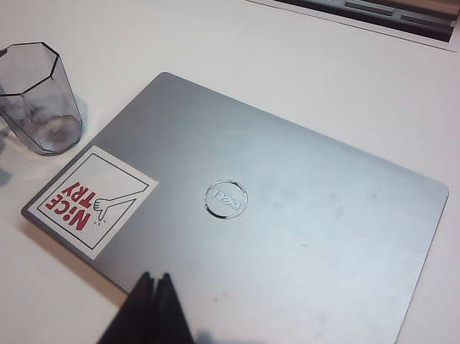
[INFO] claw tip to the cup located at (32, 98) distance (millimetres): 310
[INFO] tool tip to the laptop located at (273, 200) along axis (millimetres): 209
[INFO] the laptop located at (273, 200) left or right of hand: right
